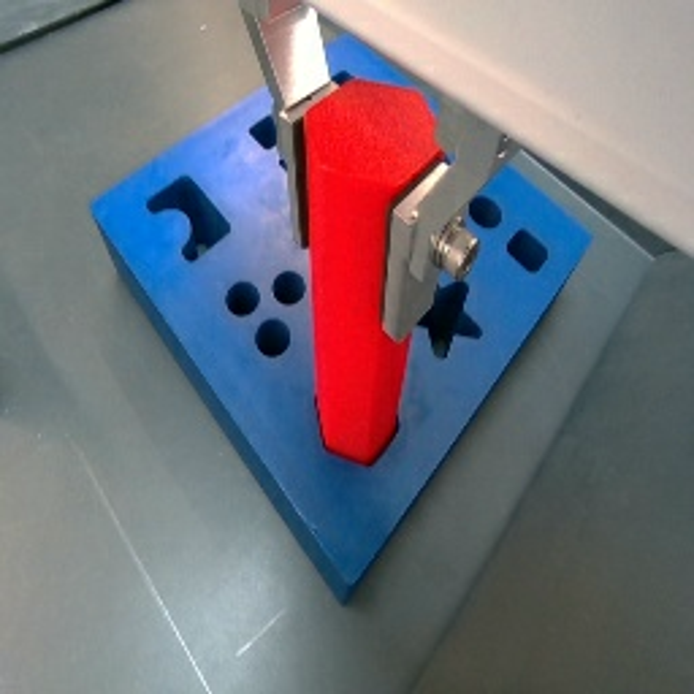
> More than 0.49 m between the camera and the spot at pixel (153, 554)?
no
